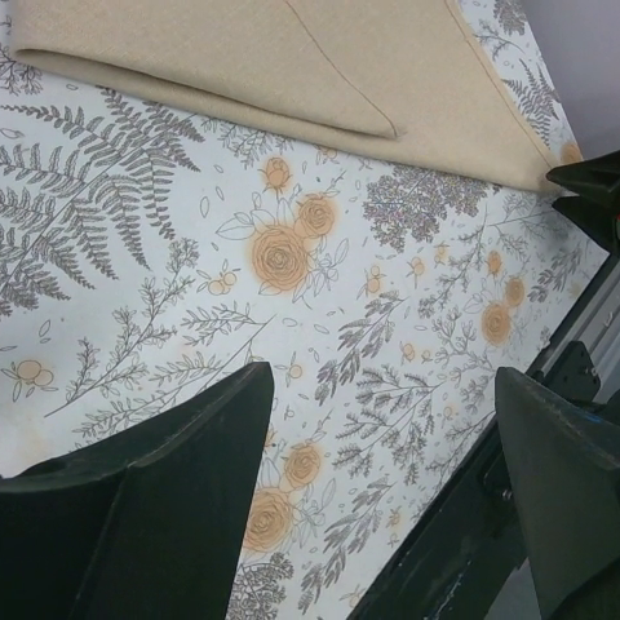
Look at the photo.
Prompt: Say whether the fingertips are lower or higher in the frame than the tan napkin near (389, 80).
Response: lower

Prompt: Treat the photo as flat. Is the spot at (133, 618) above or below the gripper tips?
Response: below

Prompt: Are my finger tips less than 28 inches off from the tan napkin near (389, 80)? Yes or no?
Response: yes

